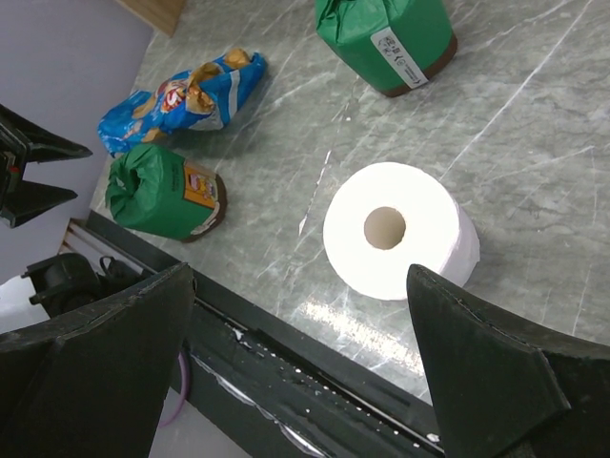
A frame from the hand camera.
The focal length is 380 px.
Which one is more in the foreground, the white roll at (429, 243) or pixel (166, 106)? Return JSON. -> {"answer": "white roll at (429, 243)"}
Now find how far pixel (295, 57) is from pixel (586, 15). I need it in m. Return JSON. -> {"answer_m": 0.330}
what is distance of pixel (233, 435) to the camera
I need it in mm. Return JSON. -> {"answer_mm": 449}
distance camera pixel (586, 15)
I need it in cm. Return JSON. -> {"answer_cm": 34.0}
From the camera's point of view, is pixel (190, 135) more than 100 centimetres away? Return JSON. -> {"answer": false}
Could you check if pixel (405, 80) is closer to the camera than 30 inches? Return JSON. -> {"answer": true}
